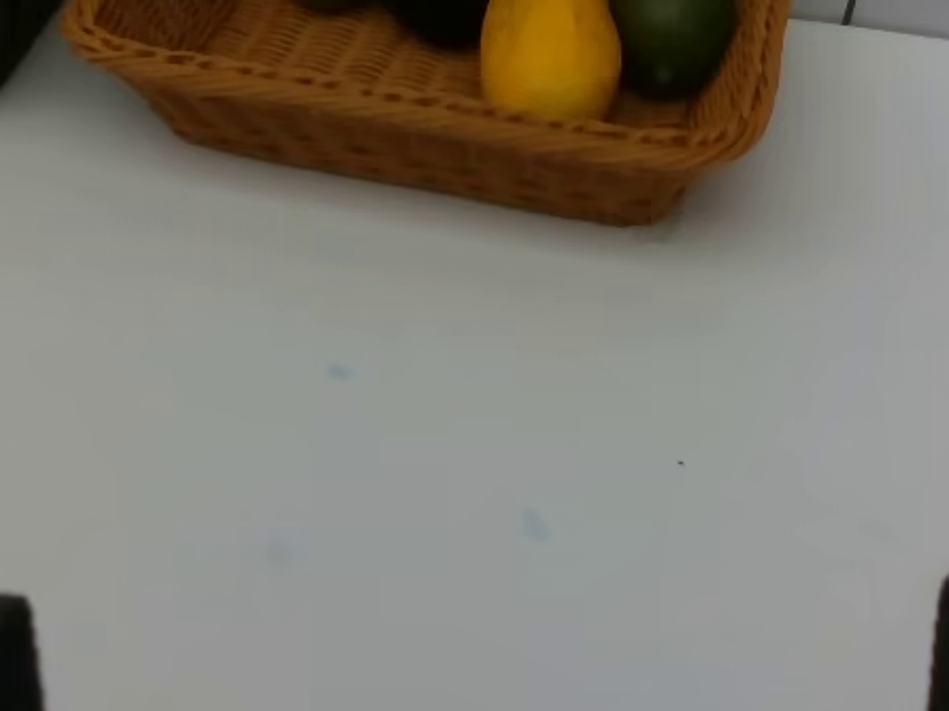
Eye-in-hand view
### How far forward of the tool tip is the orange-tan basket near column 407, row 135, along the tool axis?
43.2 cm ahead.

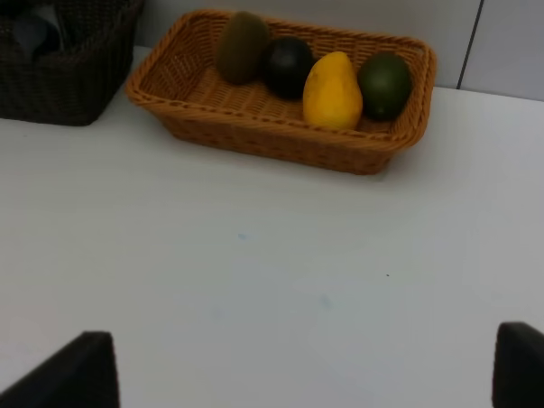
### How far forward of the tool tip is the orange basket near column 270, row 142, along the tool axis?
44.1 cm ahead.

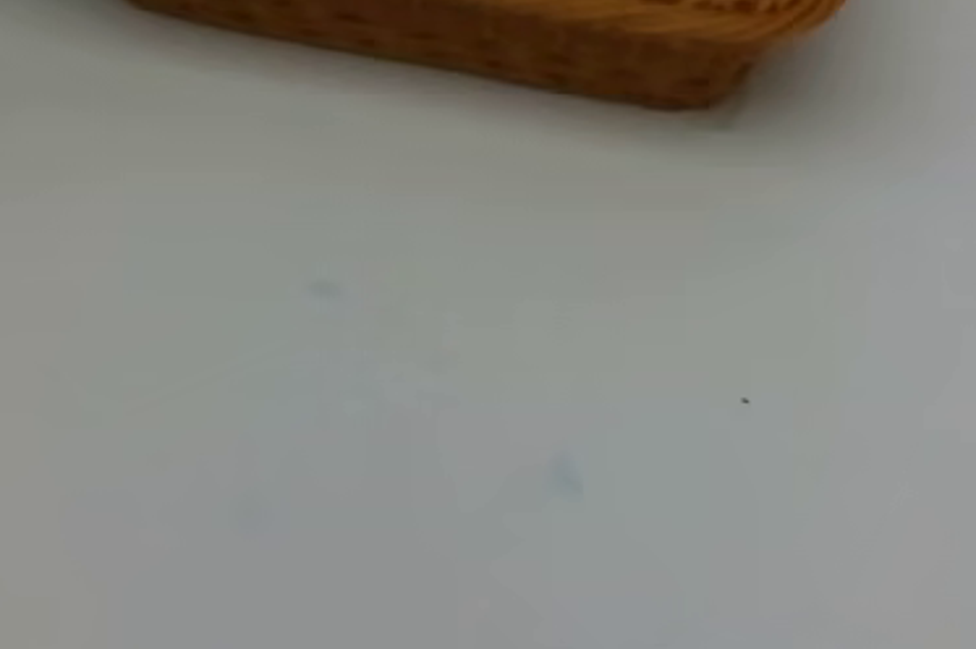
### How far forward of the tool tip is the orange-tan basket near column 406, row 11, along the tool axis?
43.8 cm ahead.

